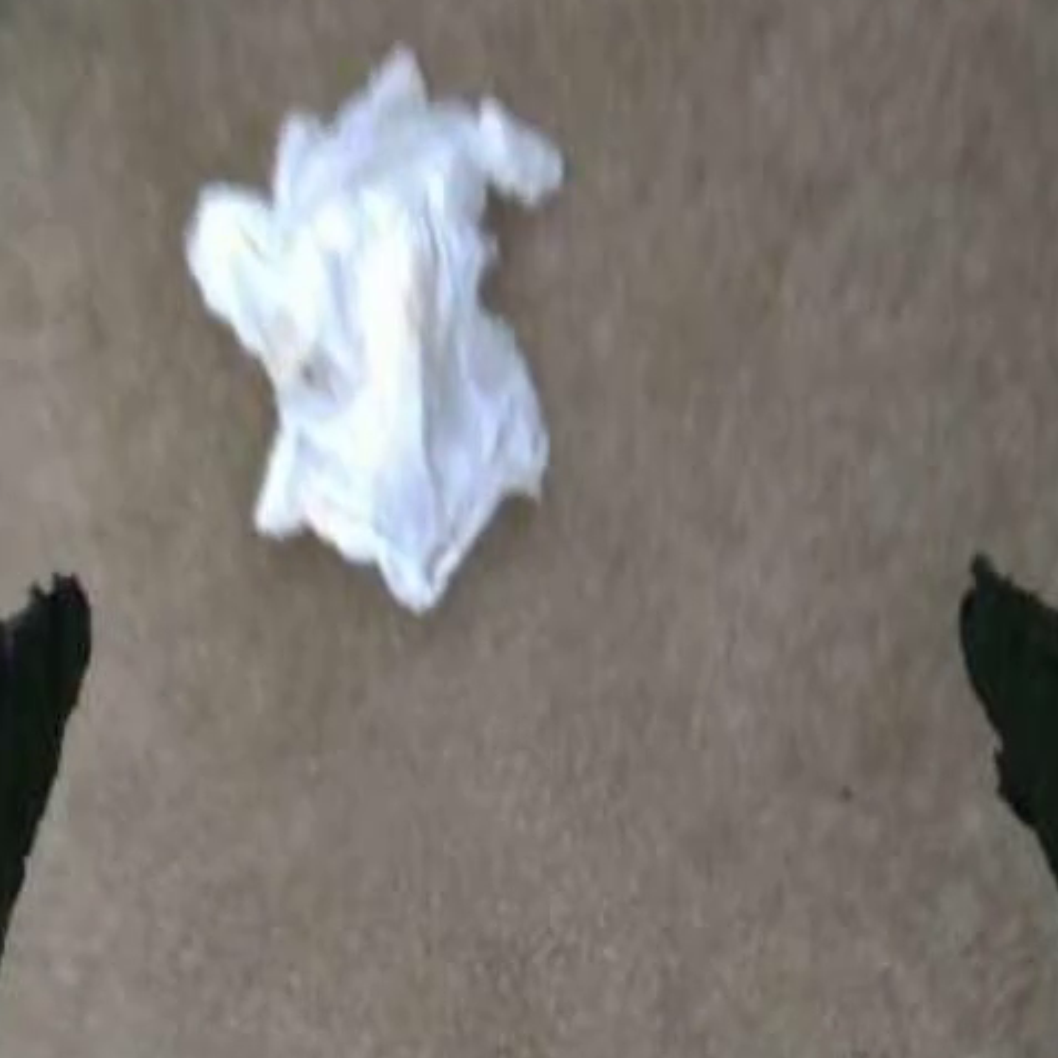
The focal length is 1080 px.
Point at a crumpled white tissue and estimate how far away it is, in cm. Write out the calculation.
Location: (380, 320)
Edge pixels: (217, 319), (516, 337)
Span in the image = √((516 − 217)² + (337 − 319)²) = 300 px
Real span ≈ 7.8 cm
Distance from the camera = focal length × real span ÷ span in the image = 1080 × 7.8 ÷ 300 = 28.1 cm
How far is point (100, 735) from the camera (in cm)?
27.6
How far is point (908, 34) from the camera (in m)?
0.323
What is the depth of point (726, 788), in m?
0.288
